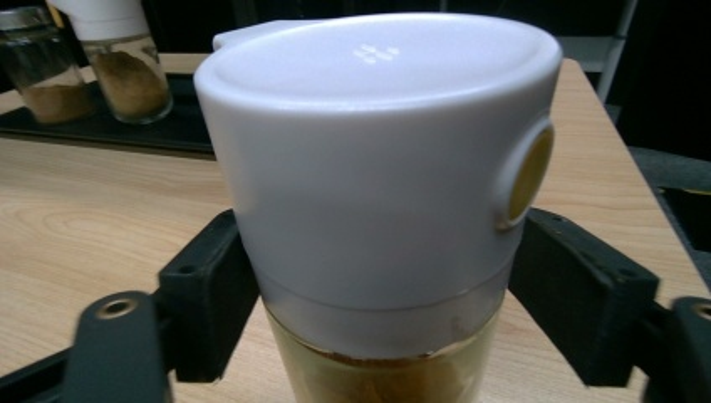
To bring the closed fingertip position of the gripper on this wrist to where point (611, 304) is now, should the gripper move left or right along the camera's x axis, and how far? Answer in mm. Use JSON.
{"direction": "right", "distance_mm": 36}

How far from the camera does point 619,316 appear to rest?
0.06m

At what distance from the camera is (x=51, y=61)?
346mm

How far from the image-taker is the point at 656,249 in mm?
191

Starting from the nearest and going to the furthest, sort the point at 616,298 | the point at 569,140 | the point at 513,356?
the point at 616,298
the point at 513,356
the point at 569,140

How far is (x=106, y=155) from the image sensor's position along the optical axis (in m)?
0.32

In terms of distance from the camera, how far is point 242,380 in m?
0.14

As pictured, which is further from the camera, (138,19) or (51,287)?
(138,19)

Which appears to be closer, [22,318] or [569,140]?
[22,318]

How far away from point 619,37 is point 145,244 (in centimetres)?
194.0

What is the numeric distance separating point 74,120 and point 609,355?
1.534ft

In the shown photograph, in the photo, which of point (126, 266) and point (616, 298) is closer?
point (616, 298)

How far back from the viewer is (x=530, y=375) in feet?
0.45

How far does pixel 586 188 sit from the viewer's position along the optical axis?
23.9cm

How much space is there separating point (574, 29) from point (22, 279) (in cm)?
208.5

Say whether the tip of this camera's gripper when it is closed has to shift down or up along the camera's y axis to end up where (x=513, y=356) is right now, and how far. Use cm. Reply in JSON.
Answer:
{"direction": "down", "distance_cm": 5.3}

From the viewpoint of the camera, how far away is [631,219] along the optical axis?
0.21 m

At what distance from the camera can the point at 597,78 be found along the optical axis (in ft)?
5.59

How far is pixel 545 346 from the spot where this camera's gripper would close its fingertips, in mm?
92

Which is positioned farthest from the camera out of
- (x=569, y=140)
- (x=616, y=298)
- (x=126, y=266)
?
(x=569, y=140)

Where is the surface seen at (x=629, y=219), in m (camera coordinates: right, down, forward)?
(0.161, 0.009, 0.212)

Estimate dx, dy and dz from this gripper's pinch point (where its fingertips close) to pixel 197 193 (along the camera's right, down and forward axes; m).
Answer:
(-0.122, -0.015, 0.149)

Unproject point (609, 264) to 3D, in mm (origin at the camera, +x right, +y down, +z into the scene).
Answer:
(47, 11, 66)

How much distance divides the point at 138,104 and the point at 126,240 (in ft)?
0.58

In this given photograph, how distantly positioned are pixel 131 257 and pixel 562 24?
2040mm

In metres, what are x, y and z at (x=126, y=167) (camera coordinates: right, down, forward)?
(-0.190, -0.030, 0.301)

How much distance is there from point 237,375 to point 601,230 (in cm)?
20.2
